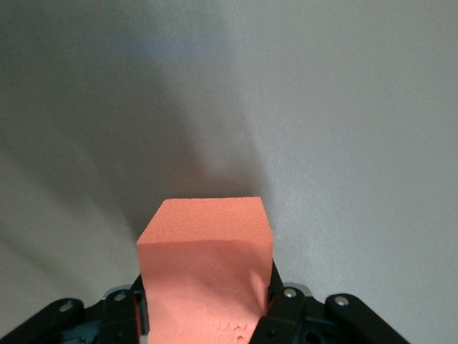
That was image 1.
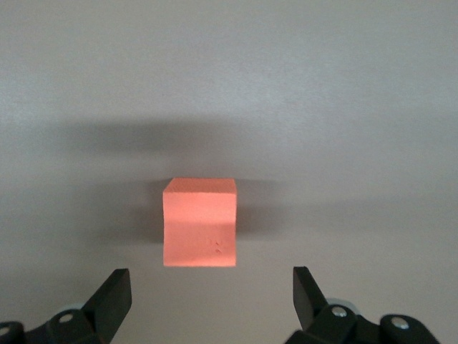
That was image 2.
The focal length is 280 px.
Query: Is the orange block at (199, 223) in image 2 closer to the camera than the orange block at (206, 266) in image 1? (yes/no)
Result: No
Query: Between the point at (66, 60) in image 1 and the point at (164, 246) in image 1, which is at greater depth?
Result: The point at (66, 60) in image 1
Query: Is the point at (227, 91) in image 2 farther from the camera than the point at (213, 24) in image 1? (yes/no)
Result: Yes
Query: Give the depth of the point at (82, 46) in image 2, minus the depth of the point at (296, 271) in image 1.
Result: 6.0 cm
